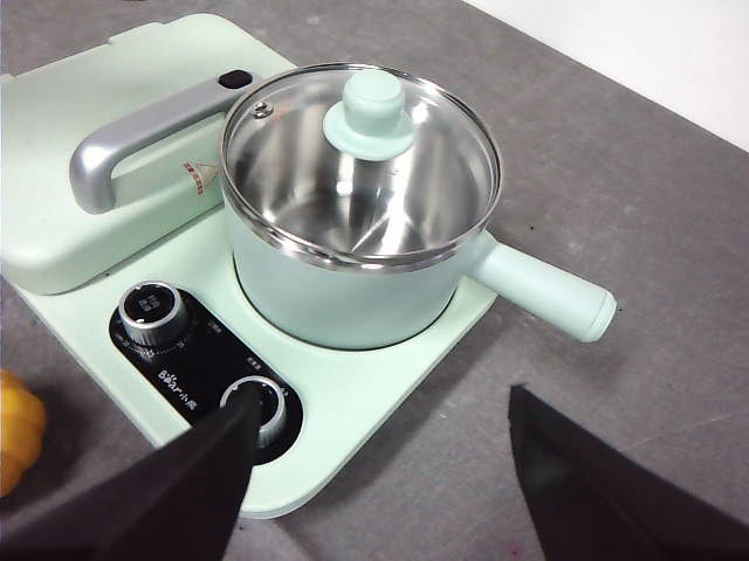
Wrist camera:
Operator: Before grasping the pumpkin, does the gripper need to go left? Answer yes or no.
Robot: yes
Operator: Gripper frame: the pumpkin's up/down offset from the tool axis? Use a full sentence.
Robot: For the arm to point straight at the pumpkin, its up/down shift in the gripper's own frame is 0.099 m down.
